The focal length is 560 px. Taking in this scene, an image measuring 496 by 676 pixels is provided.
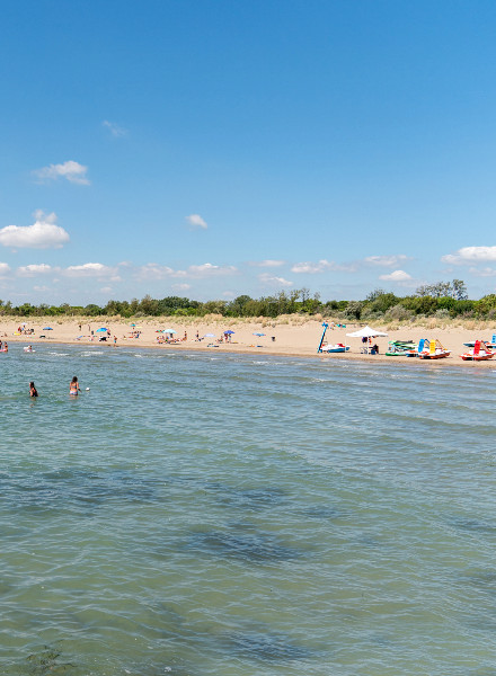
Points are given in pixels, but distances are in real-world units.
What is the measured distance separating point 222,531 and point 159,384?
24.2 m

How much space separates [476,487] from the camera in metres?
13.5

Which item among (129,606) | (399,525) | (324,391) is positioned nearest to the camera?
(129,606)

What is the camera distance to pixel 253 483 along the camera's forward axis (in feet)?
45.0

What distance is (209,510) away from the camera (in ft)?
38.5

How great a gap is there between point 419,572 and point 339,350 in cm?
4590

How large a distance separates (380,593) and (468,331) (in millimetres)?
56201

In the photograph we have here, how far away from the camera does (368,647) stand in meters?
7.07

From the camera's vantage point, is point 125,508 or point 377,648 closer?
point 377,648

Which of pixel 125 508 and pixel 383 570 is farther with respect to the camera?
pixel 125 508

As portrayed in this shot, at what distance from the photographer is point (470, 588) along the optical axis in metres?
8.59

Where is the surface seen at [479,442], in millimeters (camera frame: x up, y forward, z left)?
(-3489, 18625, -7751)

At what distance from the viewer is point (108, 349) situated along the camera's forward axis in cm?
6341

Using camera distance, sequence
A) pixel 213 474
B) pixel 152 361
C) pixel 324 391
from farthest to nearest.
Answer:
pixel 152 361 > pixel 324 391 > pixel 213 474

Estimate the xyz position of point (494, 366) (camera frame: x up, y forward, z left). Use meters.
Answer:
(-2.21, 42.84, -18.96)

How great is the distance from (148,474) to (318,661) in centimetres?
838

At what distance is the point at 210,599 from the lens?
8164 millimetres

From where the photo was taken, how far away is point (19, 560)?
363 inches

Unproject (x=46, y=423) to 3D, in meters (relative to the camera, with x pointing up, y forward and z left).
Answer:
(-3.34, 21.83, 7.89)

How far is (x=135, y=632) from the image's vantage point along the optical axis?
23.9ft

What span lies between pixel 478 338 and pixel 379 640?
53980 mm

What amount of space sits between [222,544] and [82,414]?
1561 cm

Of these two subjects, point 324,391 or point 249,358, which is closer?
point 324,391
